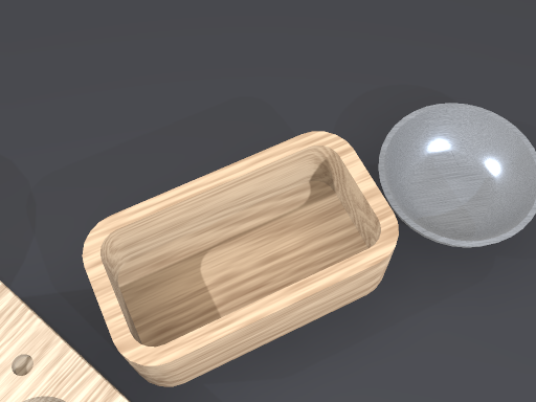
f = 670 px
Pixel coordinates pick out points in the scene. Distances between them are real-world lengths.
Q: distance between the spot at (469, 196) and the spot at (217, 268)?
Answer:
around 0.151 meters
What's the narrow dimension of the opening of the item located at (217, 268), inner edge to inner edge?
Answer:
around 0.064 meters
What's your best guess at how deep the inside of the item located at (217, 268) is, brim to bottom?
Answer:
around 0.040 meters
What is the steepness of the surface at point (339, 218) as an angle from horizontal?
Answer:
around 0°
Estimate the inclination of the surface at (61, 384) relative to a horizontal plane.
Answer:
around 0°
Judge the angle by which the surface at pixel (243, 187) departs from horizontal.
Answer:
around 90°
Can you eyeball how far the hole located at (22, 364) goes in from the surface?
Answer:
around 0.005 meters
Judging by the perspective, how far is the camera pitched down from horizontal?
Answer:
around 64°
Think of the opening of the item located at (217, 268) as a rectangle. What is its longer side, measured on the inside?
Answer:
around 0.131 meters
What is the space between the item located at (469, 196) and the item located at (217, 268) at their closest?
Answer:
around 0.008 meters
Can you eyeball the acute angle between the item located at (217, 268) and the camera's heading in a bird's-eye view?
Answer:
around 66°
